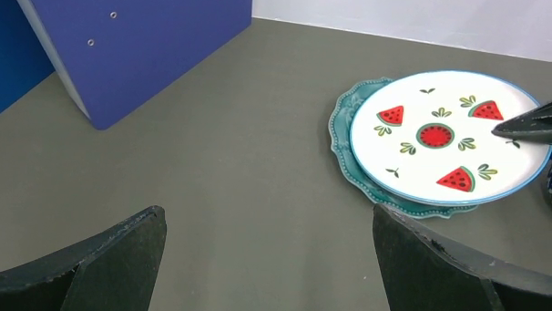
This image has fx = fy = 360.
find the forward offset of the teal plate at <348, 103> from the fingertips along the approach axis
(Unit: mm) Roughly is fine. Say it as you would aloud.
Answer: Two hundred seventy-eight millimetres.
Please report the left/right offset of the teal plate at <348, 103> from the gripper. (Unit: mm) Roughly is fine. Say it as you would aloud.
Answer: Right one hundred three millimetres.
